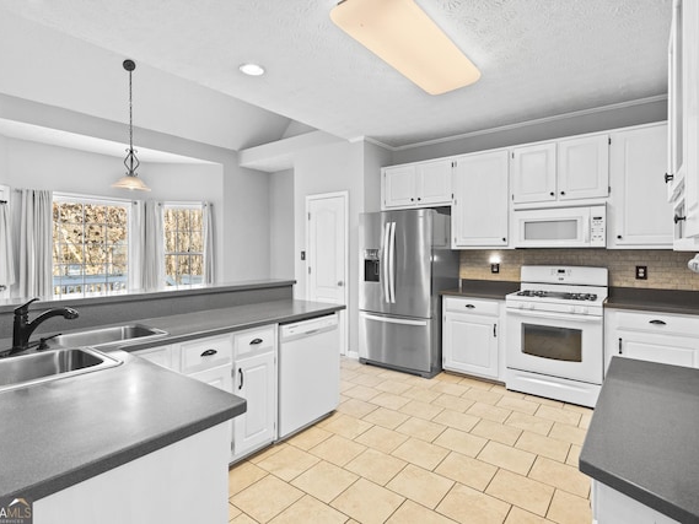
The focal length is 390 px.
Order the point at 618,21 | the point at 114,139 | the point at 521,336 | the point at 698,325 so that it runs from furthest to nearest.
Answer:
the point at 114,139
the point at 521,336
the point at 698,325
the point at 618,21

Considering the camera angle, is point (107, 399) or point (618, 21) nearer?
point (107, 399)

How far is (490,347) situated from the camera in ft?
12.2

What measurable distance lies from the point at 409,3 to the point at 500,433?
2.75 m

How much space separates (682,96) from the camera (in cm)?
110

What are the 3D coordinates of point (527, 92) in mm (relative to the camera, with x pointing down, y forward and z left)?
(-1444, 3303, -1517)

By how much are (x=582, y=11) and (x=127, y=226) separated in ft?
18.8

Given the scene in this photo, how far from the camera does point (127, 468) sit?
3.10ft

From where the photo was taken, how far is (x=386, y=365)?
4209mm

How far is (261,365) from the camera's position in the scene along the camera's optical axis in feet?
7.99

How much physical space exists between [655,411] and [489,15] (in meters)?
2.15

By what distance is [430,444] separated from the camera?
2587 millimetres

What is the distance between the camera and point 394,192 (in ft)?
15.0

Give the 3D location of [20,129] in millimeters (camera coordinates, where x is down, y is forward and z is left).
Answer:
(-1424, 4135, 3534)

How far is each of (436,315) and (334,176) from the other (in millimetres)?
2081

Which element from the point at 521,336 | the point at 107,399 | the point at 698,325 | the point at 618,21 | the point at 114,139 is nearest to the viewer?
the point at 107,399

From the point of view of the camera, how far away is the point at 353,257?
4.61 metres

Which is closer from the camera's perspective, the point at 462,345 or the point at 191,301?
the point at 191,301

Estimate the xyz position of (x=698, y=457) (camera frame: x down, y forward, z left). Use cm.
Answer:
(42, 84, -75)

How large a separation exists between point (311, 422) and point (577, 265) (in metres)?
2.90

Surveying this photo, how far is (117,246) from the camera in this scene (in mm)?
5527

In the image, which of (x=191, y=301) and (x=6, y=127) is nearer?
(x=191, y=301)

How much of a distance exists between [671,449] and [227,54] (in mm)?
2942
